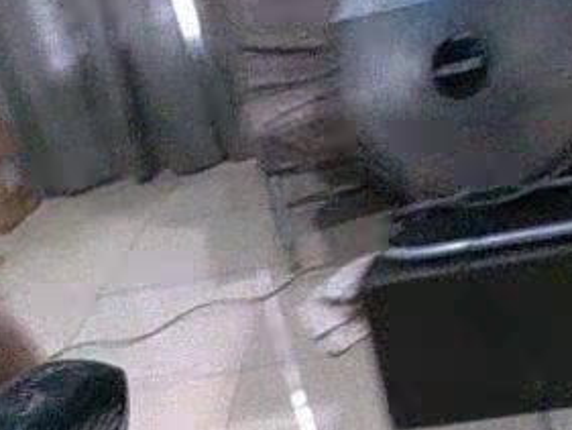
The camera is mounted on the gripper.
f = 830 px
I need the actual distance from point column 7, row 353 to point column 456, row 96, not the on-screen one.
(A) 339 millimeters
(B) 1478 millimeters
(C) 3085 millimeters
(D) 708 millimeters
(D) 708 millimeters
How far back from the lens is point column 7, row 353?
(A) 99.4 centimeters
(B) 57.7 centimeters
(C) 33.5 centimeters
(A) 99.4 centimeters
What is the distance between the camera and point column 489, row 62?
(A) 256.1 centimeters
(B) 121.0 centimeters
(B) 121.0 centimeters
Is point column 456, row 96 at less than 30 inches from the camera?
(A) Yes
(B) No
(B) No
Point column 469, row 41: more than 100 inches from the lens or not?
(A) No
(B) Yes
(A) No
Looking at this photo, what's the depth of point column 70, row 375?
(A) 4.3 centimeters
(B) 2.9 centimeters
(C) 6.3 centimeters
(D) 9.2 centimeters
(D) 9.2 centimeters
